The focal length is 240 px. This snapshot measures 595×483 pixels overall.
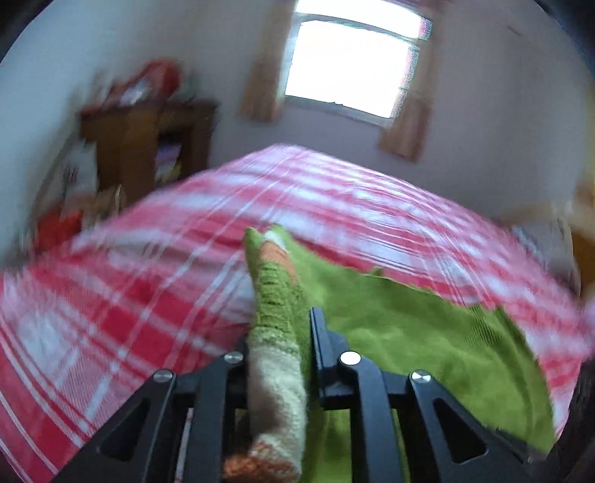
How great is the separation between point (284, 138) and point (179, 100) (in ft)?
3.172

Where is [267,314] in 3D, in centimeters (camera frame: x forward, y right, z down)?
(9.4, -1.3, 3.0)

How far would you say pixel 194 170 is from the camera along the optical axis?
1.874 meters

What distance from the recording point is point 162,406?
4.8 centimetres

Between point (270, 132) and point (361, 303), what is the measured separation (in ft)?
6.588

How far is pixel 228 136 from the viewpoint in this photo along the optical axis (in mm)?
1973

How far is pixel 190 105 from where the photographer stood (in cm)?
144.9

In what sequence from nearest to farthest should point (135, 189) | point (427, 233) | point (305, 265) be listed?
point (305, 265), point (427, 233), point (135, 189)

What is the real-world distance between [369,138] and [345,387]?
2.083 metres

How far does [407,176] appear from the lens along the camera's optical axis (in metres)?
1.876

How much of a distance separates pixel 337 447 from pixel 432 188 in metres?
2.220

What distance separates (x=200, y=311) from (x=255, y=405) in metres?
0.143

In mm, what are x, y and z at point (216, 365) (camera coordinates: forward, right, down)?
(71, -28, 44)

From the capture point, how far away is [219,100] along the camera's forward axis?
1.811 m

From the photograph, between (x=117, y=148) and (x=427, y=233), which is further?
(x=117, y=148)

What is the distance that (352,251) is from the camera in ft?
1.158

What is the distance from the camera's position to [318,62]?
64.51 inches

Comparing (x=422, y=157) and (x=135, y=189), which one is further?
(x=422, y=157)

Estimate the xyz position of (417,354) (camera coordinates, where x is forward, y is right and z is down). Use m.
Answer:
(0.192, 0.122, 0.111)

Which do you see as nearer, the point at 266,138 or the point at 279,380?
the point at 279,380

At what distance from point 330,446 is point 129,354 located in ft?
0.521

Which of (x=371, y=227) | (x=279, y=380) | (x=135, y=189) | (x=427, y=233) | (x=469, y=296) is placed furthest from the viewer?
(x=135, y=189)

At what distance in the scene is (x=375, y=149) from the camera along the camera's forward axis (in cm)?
185.4
